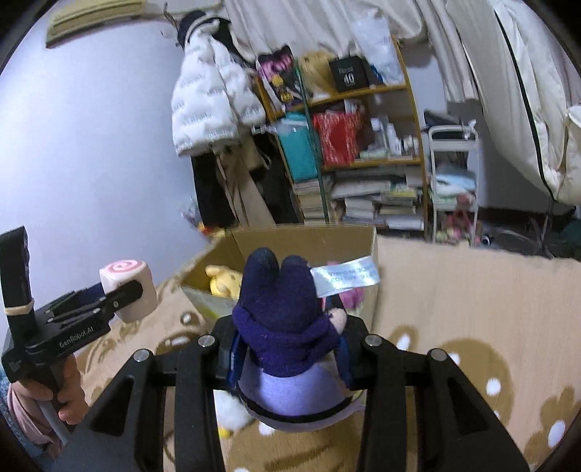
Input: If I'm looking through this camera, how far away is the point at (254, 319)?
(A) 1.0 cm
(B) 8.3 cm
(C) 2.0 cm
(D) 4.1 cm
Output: B
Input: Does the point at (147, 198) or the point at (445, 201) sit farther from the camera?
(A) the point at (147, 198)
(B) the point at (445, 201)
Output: A
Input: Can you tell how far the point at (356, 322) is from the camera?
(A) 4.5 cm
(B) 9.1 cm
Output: B
